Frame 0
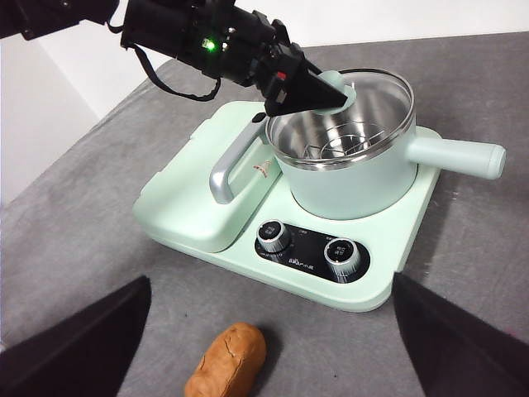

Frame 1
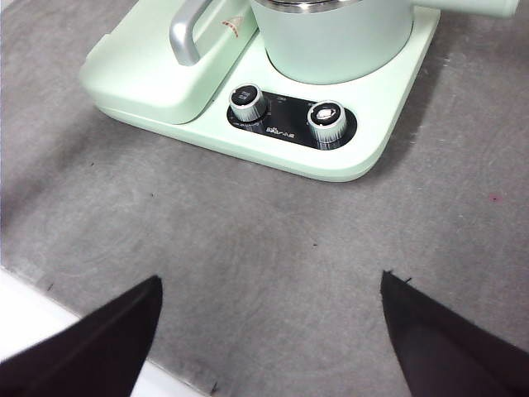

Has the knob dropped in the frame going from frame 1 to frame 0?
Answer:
yes
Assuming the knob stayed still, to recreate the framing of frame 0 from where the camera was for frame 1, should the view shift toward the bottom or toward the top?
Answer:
toward the top
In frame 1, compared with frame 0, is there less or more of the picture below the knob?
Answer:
more
